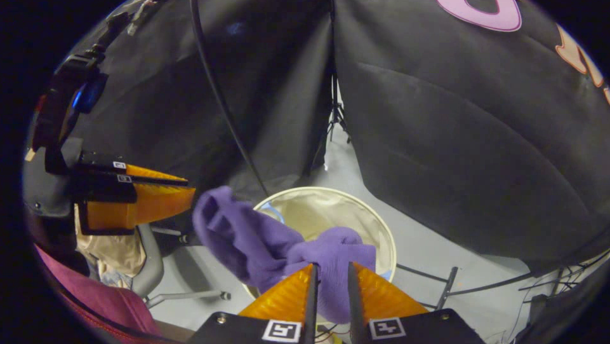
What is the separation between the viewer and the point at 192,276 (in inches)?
26.78

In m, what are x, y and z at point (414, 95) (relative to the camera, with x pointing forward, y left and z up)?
(0.405, -0.257, 0.217)

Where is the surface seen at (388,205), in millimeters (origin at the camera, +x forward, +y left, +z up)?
(642, -284, -129)

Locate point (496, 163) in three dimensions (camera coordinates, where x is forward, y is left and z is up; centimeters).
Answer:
(30.9, -43.4, 3.3)

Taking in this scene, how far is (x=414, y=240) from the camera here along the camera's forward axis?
0.56m

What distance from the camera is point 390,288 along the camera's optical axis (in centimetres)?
9.1

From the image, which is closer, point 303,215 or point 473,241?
point 303,215

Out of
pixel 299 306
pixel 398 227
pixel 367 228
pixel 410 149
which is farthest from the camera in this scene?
pixel 398 227

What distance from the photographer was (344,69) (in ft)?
1.61

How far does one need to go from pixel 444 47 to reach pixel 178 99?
613mm

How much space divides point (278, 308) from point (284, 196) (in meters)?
0.25

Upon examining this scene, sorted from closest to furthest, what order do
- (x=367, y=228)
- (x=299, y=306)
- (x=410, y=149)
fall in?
(x=299, y=306) → (x=367, y=228) → (x=410, y=149)

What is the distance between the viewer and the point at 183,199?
7.98 inches

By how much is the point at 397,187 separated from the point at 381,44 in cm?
48.0

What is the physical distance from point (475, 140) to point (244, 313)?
51.7 centimetres

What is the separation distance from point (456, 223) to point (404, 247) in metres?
0.19

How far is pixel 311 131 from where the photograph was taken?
2.029 feet

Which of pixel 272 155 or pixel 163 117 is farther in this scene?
pixel 272 155

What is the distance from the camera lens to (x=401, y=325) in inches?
2.07

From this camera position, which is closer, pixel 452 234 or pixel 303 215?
pixel 303 215

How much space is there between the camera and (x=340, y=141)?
773mm

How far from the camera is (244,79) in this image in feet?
1.65

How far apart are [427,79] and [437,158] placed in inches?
8.89
